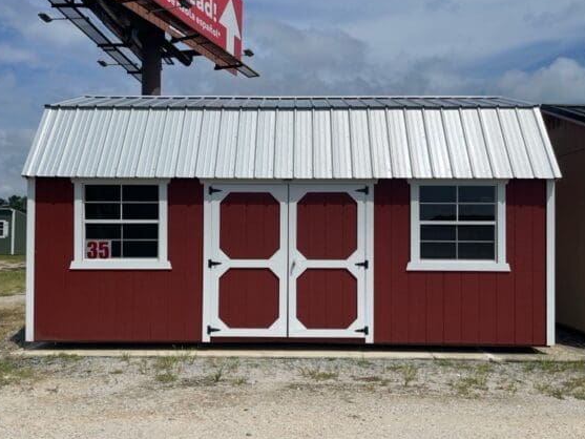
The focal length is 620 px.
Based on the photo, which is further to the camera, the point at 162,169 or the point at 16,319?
the point at 16,319

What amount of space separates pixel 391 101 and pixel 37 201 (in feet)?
17.1

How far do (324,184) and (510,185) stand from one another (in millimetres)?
2367

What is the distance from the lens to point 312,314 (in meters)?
7.99

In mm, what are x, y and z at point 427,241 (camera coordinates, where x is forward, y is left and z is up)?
(8034, -1745, -277)

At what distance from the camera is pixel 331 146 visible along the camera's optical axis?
8.20 m

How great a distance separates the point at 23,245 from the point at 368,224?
36207 mm

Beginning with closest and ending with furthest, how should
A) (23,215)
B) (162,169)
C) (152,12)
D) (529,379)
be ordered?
(529,379), (162,169), (152,12), (23,215)

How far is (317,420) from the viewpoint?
16.9ft

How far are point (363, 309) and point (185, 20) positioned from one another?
469 inches

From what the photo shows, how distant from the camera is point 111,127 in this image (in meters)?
8.36

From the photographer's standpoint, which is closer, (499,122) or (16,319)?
(499,122)

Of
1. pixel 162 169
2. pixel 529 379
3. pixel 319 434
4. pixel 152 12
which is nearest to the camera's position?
pixel 319 434

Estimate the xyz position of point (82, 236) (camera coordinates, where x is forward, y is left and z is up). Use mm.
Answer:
(8017, 2715, -224)

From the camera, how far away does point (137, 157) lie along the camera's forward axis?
8030mm

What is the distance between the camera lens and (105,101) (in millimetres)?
9213

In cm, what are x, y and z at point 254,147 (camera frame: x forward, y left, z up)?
(818, 50, 95)

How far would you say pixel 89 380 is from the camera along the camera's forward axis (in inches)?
258

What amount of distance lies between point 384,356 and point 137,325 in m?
3.19

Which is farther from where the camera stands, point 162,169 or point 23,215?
point 23,215

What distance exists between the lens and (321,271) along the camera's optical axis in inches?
315

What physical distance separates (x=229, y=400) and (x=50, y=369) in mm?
2532

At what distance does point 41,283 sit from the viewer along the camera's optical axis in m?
7.98
